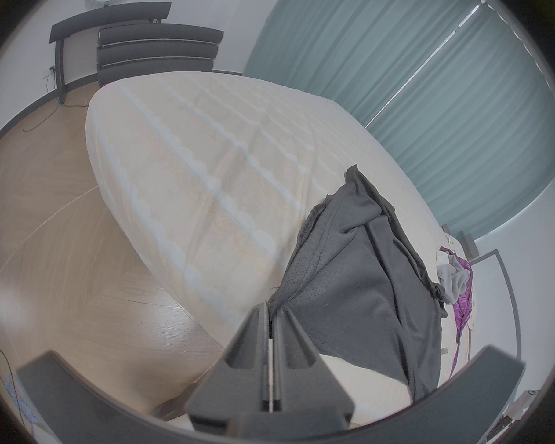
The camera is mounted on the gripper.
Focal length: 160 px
**Find the distance between point [153, 304] and the camera. Report lengths in centimeters.**
around 37.8 cm

**Find the distance between point [395, 127] and the camera. Report lengths in centimeters.**
around 111.3 cm

**Find the distance between point [133, 171] and the camera. Report lengths in centimeters.**
around 13.0 cm

**Find the distance between point [282, 250] and the camera. Report lengths in centimeters.**
around 16.6 cm

